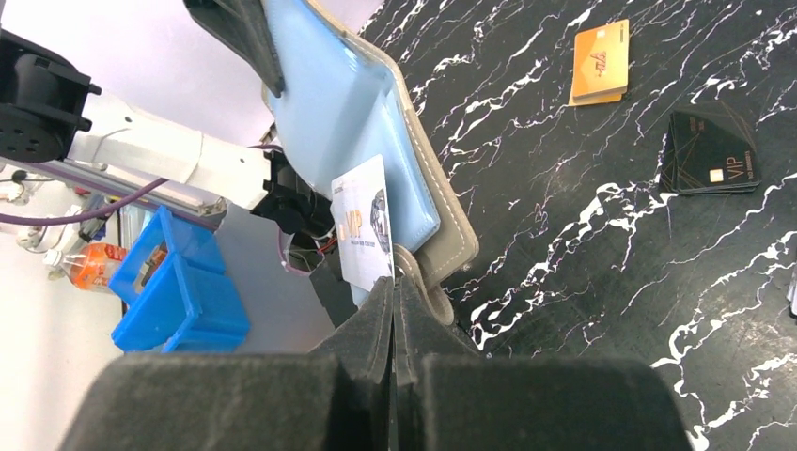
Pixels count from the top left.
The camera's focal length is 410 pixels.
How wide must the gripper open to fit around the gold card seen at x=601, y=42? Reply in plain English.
That'd be about 55 millimetres.
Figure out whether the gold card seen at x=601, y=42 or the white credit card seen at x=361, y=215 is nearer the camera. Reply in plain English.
The white credit card, I think.
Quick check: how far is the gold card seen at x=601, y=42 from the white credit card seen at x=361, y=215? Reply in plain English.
The distance is about 419 millimetres.
